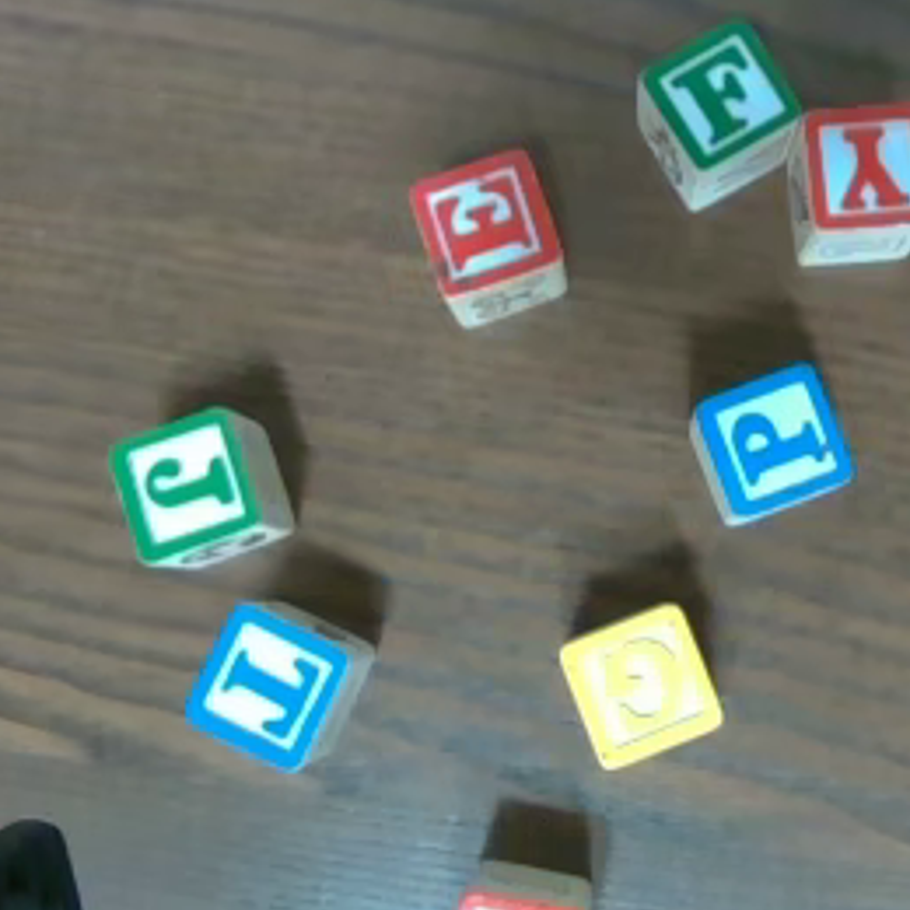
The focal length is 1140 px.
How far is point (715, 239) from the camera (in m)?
0.302
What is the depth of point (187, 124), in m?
0.306
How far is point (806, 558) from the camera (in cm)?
29.4
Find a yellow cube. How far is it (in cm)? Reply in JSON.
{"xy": [635, 687], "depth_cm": 26.1}
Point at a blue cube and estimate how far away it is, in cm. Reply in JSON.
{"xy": [771, 439], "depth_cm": 26.6}
